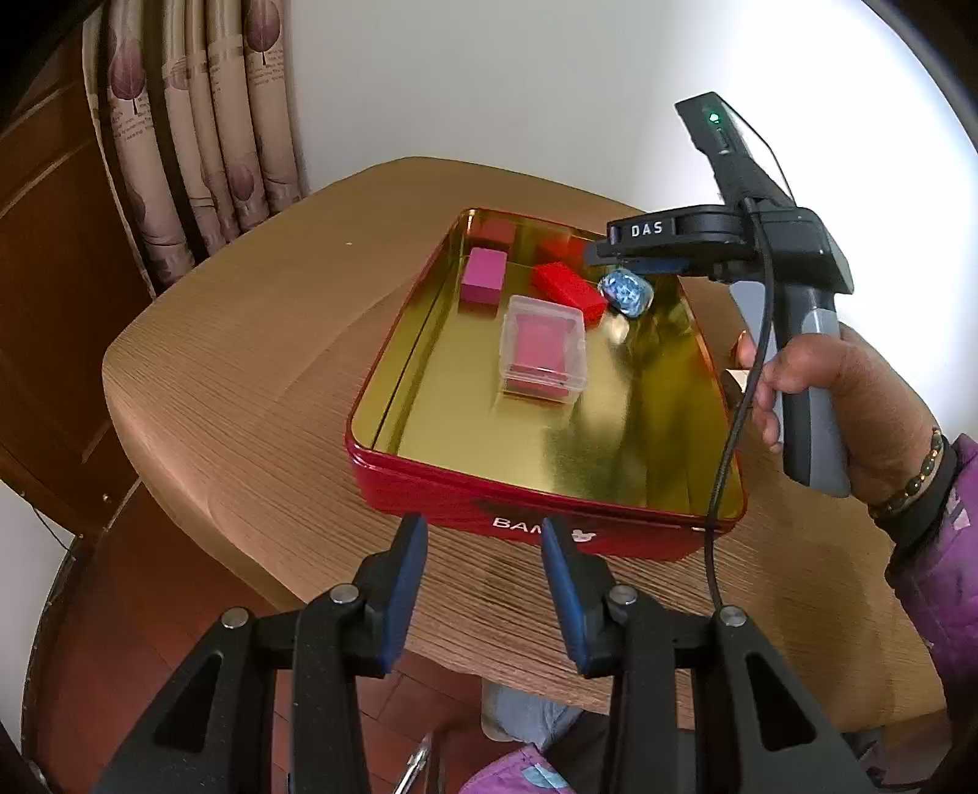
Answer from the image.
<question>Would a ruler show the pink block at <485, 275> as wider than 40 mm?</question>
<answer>no</answer>
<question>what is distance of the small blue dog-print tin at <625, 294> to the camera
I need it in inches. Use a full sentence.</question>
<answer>The depth of the small blue dog-print tin at <625, 294> is 10.7 in.</answer>
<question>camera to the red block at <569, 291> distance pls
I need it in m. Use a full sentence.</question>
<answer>In this image, the depth of the red block at <569, 291> is roughly 0.270 m.</answer>
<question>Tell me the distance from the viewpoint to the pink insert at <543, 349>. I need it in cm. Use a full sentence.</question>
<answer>Relative to the camera, the pink insert at <543, 349> sits at a depth of 22.5 cm.</answer>
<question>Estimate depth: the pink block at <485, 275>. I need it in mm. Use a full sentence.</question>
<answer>Relative to the camera, the pink block at <485, 275> sits at a depth of 264 mm.</answer>
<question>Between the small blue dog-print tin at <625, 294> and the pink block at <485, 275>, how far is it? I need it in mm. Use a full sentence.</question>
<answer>A string stretched from the pink block at <485, 275> to the small blue dog-print tin at <625, 294> would measure 111 mm.</answer>
